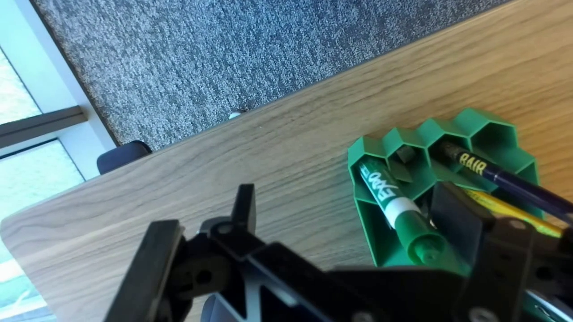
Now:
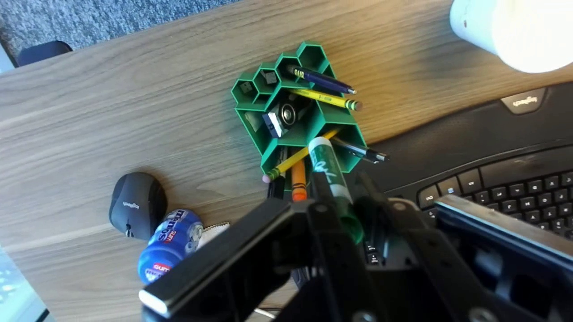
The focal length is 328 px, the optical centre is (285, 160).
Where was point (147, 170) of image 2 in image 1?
hidden
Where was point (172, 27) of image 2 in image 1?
[260, 116]
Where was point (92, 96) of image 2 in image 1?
[172, 204]
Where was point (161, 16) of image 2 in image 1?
[239, 75]
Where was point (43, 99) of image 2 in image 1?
[121, 210]
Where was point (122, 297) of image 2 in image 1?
out of view
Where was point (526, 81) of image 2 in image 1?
out of view
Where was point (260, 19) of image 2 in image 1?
[381, 90]
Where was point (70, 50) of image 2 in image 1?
[148, 151]
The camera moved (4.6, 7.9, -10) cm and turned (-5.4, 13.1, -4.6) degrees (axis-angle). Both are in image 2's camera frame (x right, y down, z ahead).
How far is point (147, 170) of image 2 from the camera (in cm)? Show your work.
Match in image 1: hidden, so can't triangulate
Depth by eye ≈ 42.9 cm
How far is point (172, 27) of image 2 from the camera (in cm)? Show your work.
Match in image 1: (260, 116)
Lens distortion: small
Corrected for the turn = (260, 116) rotated by (5.4, -13.1, 4.6) degrees = (186, 76)
Parallax in y = 76 − 27 = 49 px
Pixels from centre = 76 − 160 = -84 px
Depth = (focal length × move down − pixels from centre × move ahead) ÷ parallax = (328 × 7.9 − (-84) × (-10)) ÷ 49 = (2591.2 − 840) ÷ 49 = 1751.2 ÷ 49 = 35.7 cm
